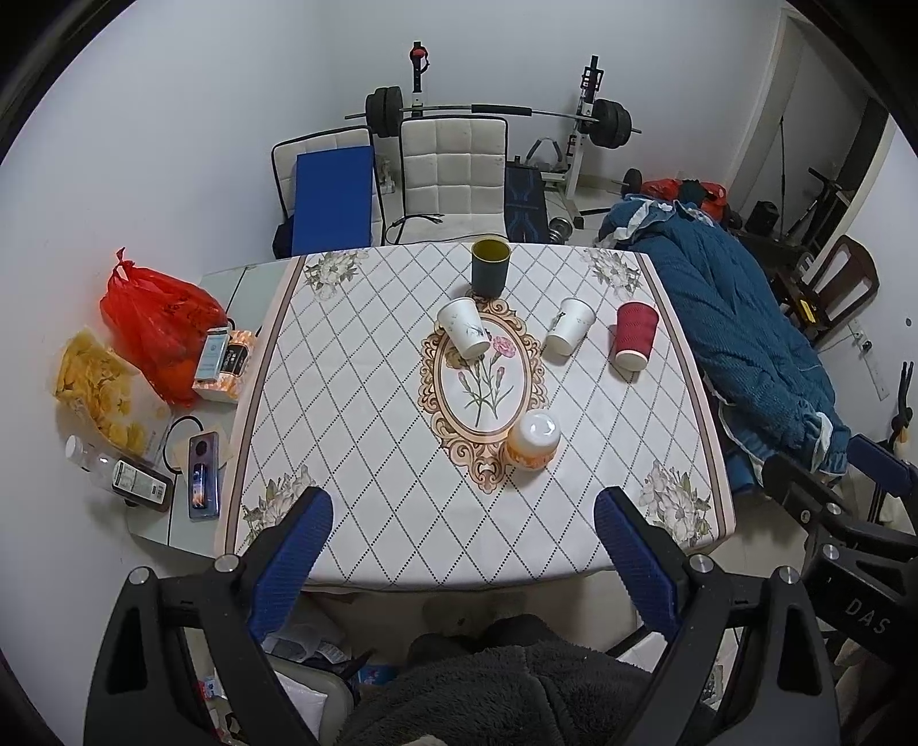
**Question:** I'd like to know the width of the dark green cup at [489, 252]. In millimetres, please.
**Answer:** Roughly 67 mm

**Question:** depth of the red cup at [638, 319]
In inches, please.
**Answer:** Roughly 22.8 in

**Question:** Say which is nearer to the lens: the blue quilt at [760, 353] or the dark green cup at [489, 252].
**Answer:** The dark green cup

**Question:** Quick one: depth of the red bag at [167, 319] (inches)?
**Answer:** Roughly 19.1 in

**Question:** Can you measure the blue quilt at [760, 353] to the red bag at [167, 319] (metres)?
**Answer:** Roughly 1.808 m

